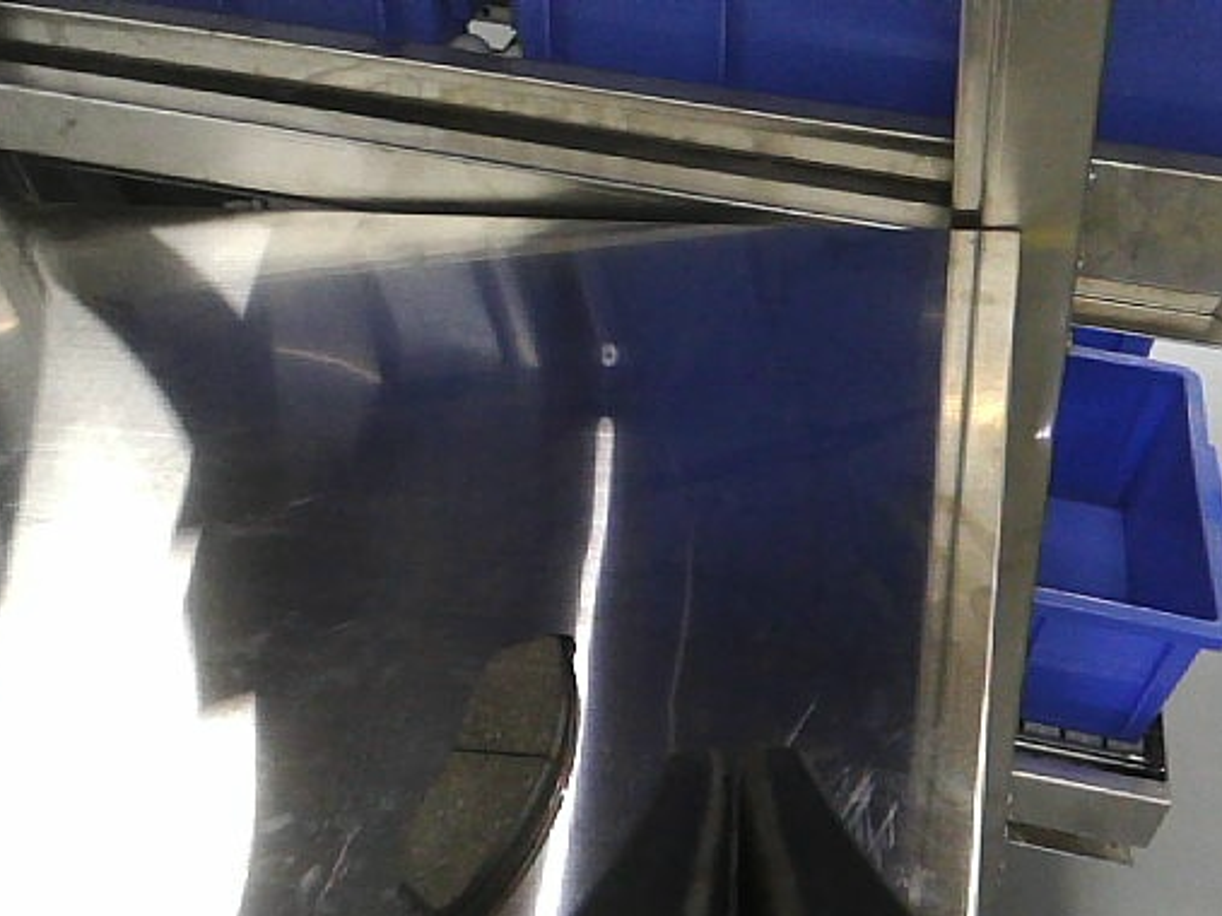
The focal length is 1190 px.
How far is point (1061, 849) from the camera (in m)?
1.081
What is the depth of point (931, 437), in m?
0.486
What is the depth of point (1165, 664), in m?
0.983
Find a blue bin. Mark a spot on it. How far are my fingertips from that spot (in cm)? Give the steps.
Where the fingertips would meet: pixel (729, 836), depth ≈ 12.0 cm
Blue bin: pixel (1105, 572), depth ≈ 120.5 cm
Forward = object depth − fingertip depth = 120.5 − 12.0 = 108.5 cm
Right of the fingertips ≈ 38.0 cm
Down from the fingertips ≈ 0.4 cm
Total distance = √(forward² + right² + down²) = √(108.5² + 38.0² + 0.4²) = 115.0 cm
